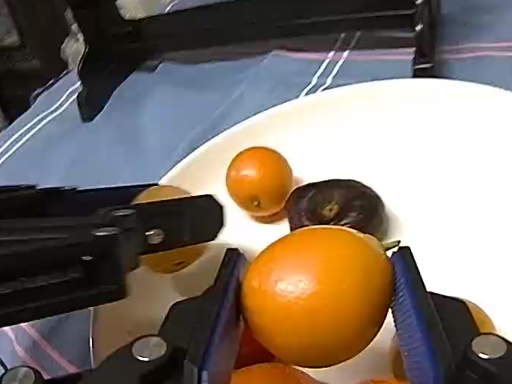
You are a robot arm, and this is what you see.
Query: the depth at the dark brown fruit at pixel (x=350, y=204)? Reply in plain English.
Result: It's about 21 centimeters away.
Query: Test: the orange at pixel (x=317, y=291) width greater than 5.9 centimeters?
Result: no
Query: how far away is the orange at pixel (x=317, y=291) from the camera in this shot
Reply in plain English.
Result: 10 centimeters from the camera.
